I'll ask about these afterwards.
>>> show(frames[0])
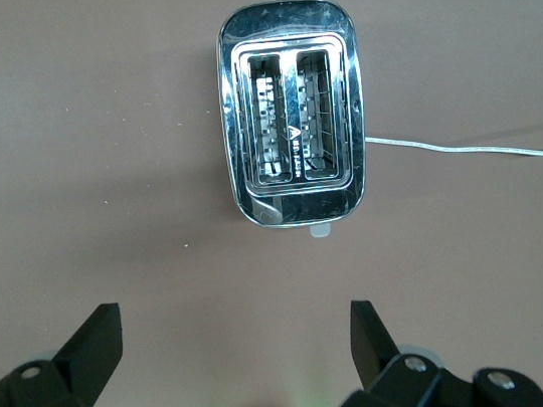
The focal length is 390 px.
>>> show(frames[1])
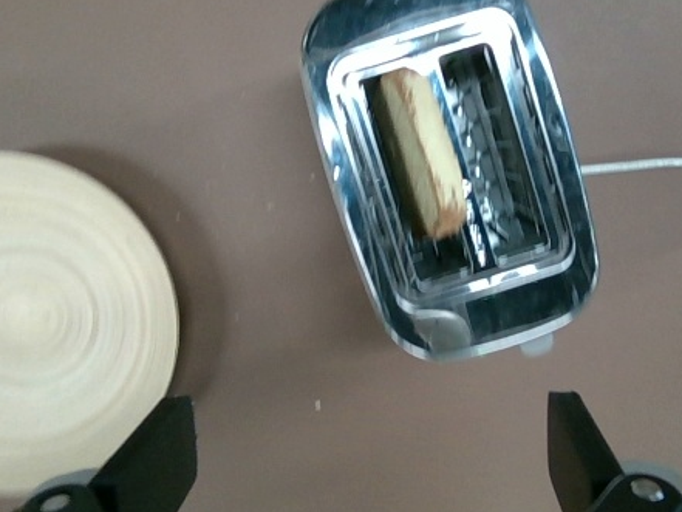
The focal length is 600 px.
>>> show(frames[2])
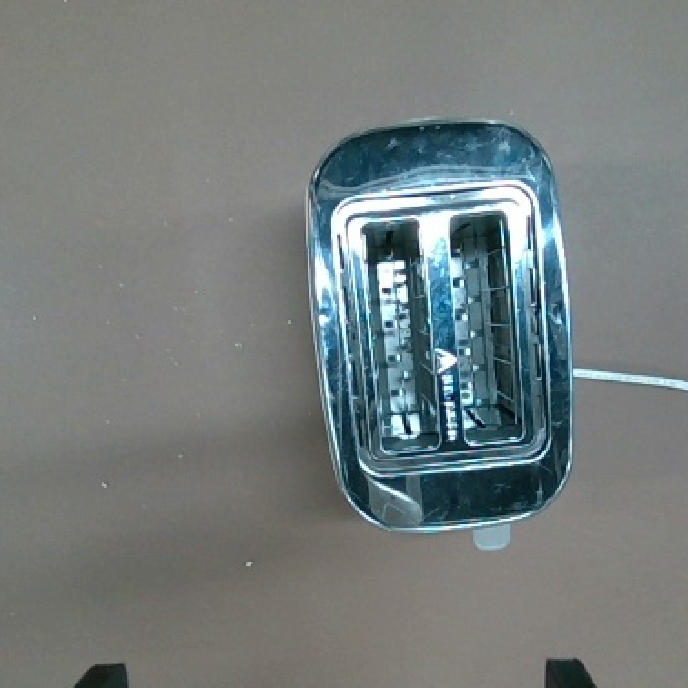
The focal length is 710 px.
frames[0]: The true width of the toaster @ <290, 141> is 15.5 cm.
